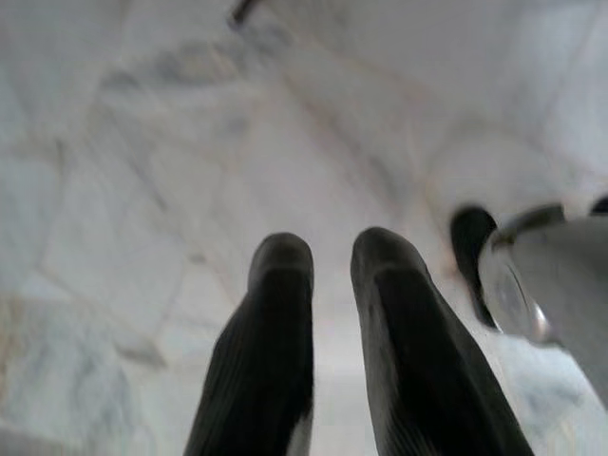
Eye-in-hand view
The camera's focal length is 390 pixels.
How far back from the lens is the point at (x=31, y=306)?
34.2 inches

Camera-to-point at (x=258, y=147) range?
27.0 inches

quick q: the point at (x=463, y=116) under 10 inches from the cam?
no

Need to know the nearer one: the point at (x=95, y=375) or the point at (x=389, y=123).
the point at (x=389, y=123)

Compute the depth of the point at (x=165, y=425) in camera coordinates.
31.7 inches

